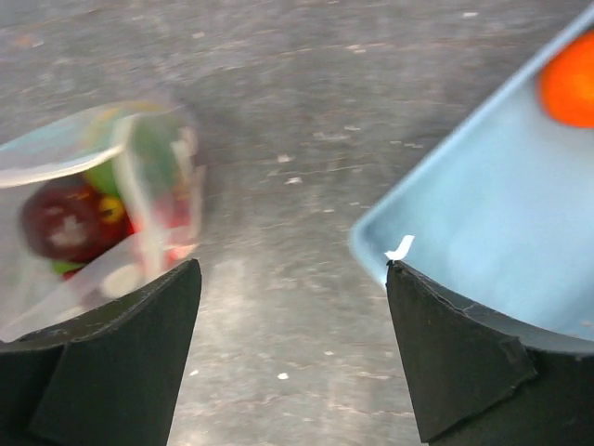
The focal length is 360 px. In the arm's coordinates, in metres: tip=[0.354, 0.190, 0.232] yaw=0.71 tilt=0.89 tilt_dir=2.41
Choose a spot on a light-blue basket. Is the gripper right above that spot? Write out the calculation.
Light-blue basket: pixel (496, 206)
Going straight down, the gripper lands at: (327, 238)
Offset right in the image ≈ 0.159 m
Offset up in the image ≈ 0.032 m
Image right, in the arm's axes = (cos(yaw), sin(yaw)) = (cos(0.71), sin(0.71)) = (0.758, 0.652)
Image up, in the arm's axes = (-sin(yaw), cos(yaw)) = (-0.652, 0.758)
Move = offset right × image right + offset up × image up = 0.159 × (0.758, 0.652) + 0.032 × (-0.652, 0.758) = (0.100, 0.128) m
New position = tip + move = (0.354, 0.190) + (0.100, 0.128) = (0.454, 0.318) m
Length of the move = √(0.100² + 0.128²) = 0.162 m
Lined up (within 0.02 m)? 0.162 ≥ 0.02, so no
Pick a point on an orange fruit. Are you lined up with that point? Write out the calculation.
Orange fruit: pixel (566, 85)
Going straight down, the gripper lands at: (327, 238)
Offset right in the image ≈ 0.193 m
Offset up in the image ≈ 0.126 m
Image right, in the arm's axes = (cos(yaw), sin(yaw)) = (cos(0.71), sin(0.71)) = (0.758, 0.652)
Image up, in the arm's axes = (-sin(yaw), cos(yaw)) = (-0.652, 0.758)
Move = offset right × image right + offset up × image up = 0.193 × (0.758, 0.652) + 0.126 × (-0.652, 0.758) = (0.064, 0.221) m
New position = tip + move = (0.354, 0.190) + (0.064, 0.221) = (0.418, 0.411) m
Length of the move = √(0.064² + 0.221²) = 0.230 m
Lined up (within 0.02 m)? 0.230 ≥ 0.02, so no
